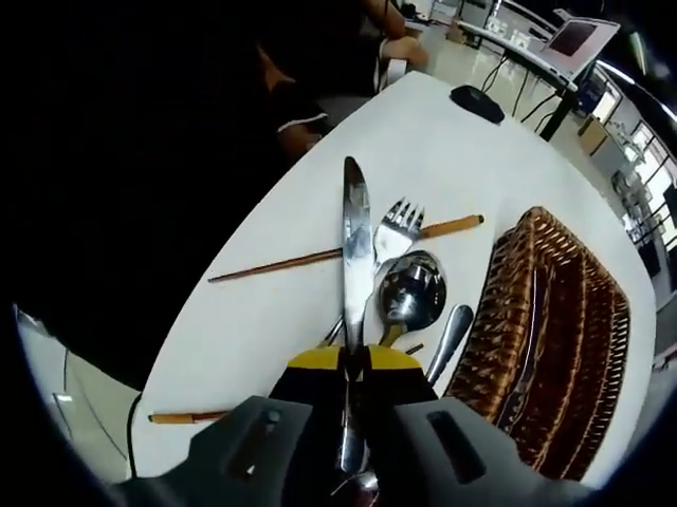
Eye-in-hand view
[INFO] lens-to-point at column 412, row 317 distance: 13.0 centimetres
[INFO] lens-to-point at column 330, row 363 distance: 8.6 centimetres
[INFO] lens-to-point at column 330, row 172 distance: 19.6 centimetres
[INFO] lens-to-point at column 279, row 319 distance: 13.8 centimetres
[INFO] lens-to-point at column 469, row 125 distance: 26.0 centimetres
[INFO] lens-to-point at column 446, row 412 distance: 4.9 centimetres
[INFO] the point at column 300, row 279 depth: 15.2 centimetres
